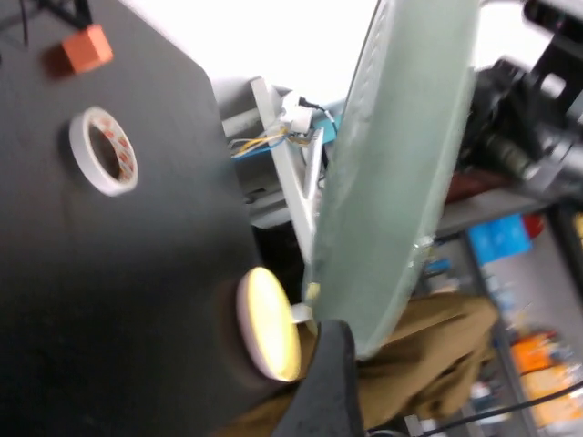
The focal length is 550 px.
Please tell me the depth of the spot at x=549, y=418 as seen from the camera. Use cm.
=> 201.3 cm.
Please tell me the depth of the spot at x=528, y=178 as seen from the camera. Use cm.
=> 30.0 cm.
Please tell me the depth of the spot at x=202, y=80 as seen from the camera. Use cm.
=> 108.6 cm.
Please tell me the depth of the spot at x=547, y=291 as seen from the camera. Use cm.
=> 220.1 cm.
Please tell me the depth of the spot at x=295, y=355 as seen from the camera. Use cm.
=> 99.5 cm.
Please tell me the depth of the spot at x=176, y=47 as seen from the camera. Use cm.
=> 100.7 cm.
